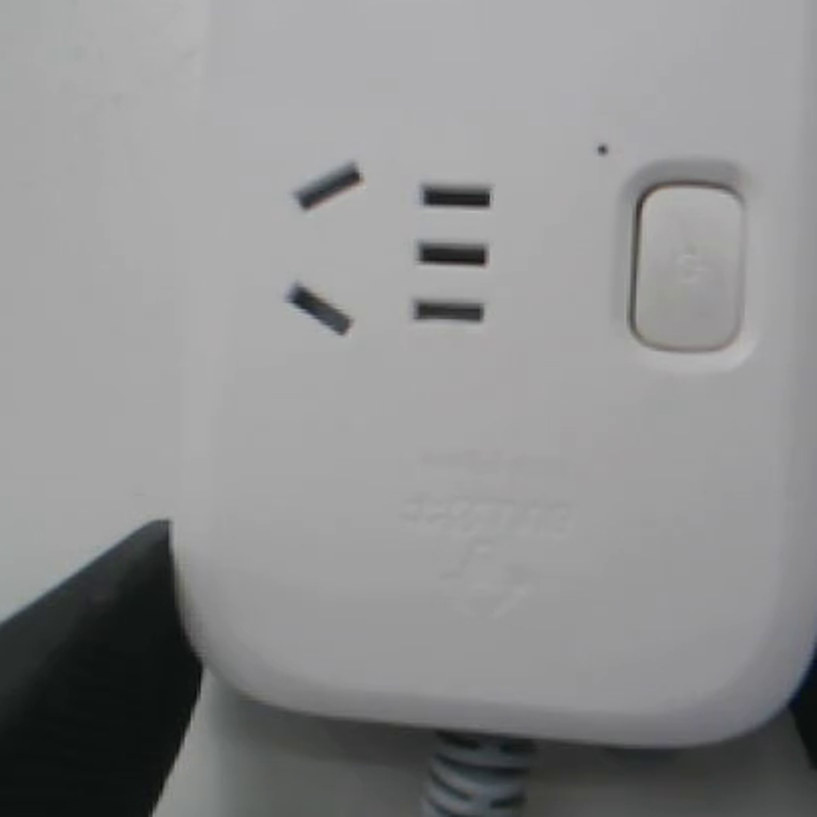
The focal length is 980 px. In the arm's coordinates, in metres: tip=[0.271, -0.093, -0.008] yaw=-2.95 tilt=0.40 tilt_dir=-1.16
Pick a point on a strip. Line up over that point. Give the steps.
Strip: pixel (496, 436)
Where the gripper would land: (505, 634)
Error right in the image ≈ 0.001 m
Error up in the image ≈ 0.024 m
Image right, in the arm's axes = (cos(yaw), sin(yaw)) = (cos(-2.95), sin(-2.95)) = (-0.982, -0.190)
Image up, in the arm's axes = (-sin(yaw), cos(yaw)) = (0.190, -0.982)
Move = error right · image right + error up · image up = 0.001 · (-0.982, -0.190) + 0.024 · (0.190, -0.982) = (0.004, -0.024) m
Goal = tip + move = (0.271, -0.093) + (0.004, -0.024) = (0.275, -0.117) m
Length of the move = √(0.004² + (-0.024)²) = 0.024 m
Already lined up (within 0.02 m)? 0.024 ≥ 0.02, so no
